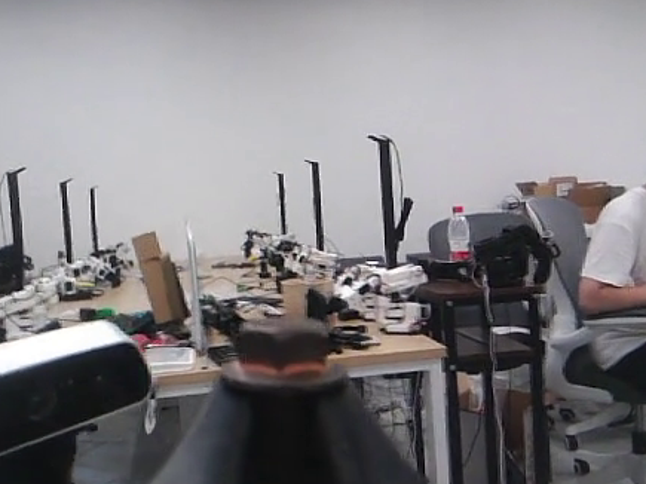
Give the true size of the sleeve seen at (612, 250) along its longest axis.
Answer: Around 18.5 centimetres, longest side.
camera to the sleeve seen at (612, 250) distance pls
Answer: 216.5 centimetres from the camera.
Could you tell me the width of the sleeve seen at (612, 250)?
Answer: It measures about 13.1 centimetres.
